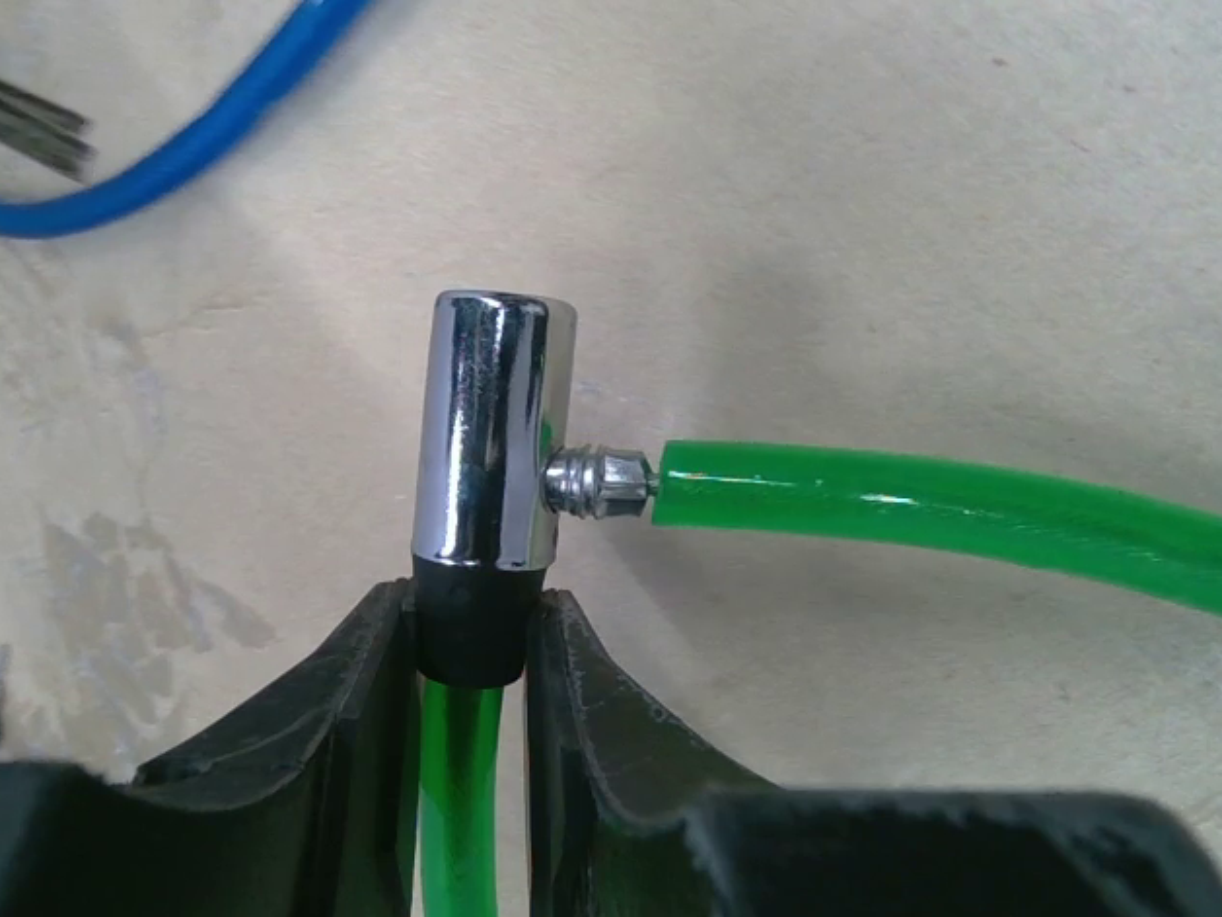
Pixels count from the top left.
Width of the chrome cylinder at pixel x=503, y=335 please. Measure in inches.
0.8 in
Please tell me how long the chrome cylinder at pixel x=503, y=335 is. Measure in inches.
1.5 in
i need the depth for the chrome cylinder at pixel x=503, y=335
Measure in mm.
117 mm
